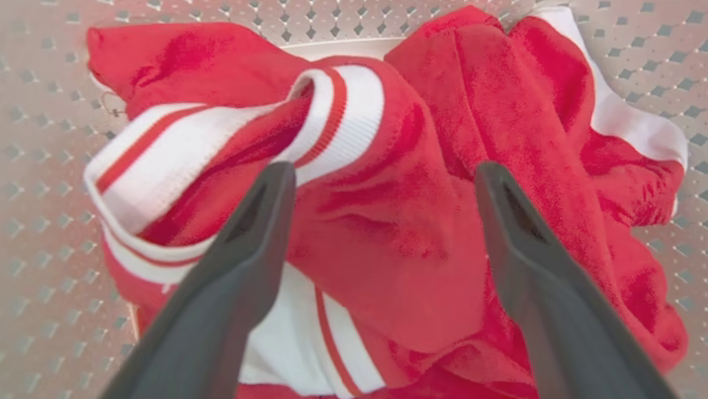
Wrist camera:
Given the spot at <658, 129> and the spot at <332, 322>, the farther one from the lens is the spot at <658, 129>.
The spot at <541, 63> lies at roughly 213 millimeters from the camera.
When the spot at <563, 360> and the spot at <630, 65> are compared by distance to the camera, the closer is the spot at <563, 360>.
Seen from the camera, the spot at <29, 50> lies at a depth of 158 millimeters.
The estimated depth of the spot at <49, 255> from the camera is 186 millimeters.
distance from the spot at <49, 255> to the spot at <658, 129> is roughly 256 millimeters
